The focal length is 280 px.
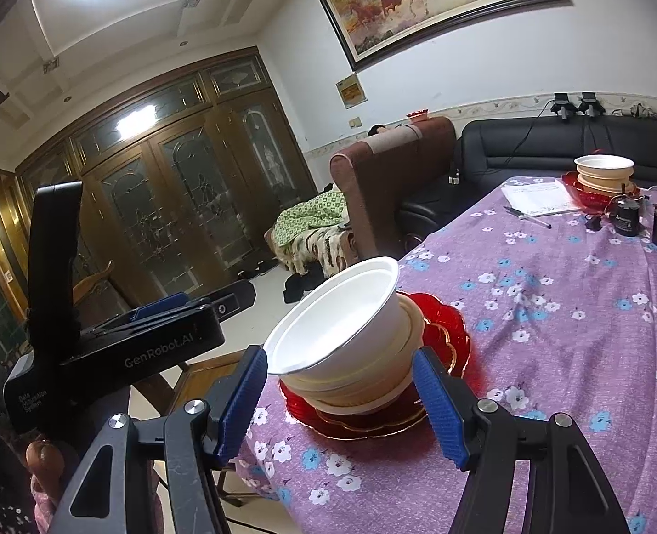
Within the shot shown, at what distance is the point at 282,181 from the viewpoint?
10.999 feet

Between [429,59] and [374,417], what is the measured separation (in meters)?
2.189

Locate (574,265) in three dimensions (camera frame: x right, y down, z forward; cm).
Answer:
(35.6, -0.5, 29.3)

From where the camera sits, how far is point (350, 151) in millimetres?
1354

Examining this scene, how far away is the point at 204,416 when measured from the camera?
7.1cm

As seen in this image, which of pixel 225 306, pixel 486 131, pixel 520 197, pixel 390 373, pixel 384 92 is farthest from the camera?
pixel 384 92

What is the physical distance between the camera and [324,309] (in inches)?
11.97

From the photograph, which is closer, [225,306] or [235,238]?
[225,306]

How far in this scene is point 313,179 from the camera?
357.1 centimetres

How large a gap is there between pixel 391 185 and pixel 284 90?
2.502m

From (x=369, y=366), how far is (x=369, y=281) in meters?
0.103

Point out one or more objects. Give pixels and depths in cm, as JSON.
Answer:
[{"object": "white bowl", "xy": [343, 319], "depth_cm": 29.1}, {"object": "red plates", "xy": [444, 328], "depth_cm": 28.0}]

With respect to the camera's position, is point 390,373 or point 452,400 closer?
point 452,400

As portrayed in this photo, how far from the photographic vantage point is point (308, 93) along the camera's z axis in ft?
8.997

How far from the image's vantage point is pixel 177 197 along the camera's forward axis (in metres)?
2.670

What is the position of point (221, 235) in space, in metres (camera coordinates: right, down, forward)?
(-1.218, -0.367, 3.052)

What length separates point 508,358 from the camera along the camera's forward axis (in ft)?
0.783

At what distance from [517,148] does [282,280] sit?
221.9 centimetres
